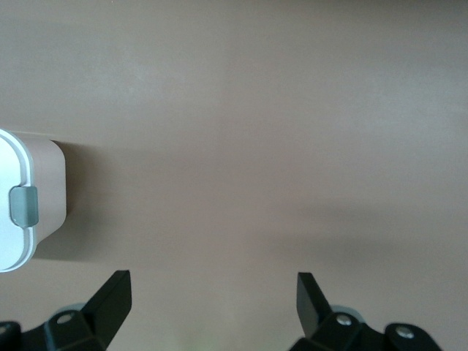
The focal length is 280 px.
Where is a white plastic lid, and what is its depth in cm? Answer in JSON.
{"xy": [18, 191], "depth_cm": 43.0}
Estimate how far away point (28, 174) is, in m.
0.438
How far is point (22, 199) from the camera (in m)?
0.432
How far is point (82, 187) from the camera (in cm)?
58.9
